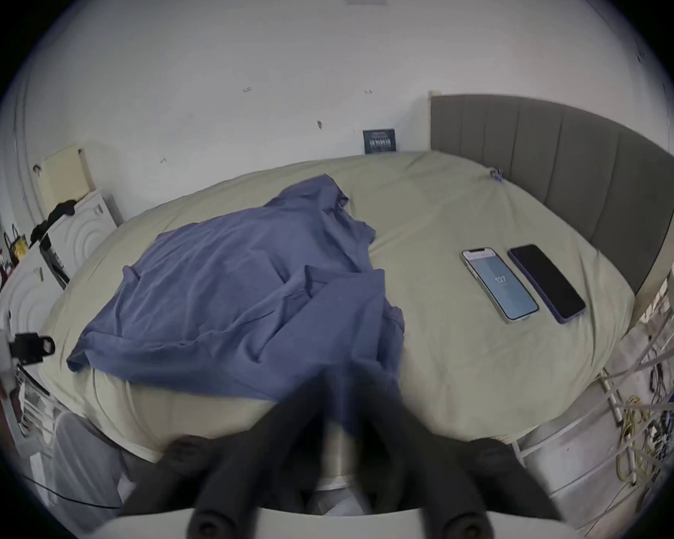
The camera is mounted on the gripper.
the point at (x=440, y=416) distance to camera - 6.1 inches.
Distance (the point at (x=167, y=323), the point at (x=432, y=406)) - 14.2 inches.
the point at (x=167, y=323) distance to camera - 10.0 inches.
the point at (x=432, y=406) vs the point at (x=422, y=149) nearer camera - The point at (x=432, y=406).
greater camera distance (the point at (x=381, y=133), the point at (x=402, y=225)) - The point at (x=381, y=133).
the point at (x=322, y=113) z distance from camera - 36.8 inches.
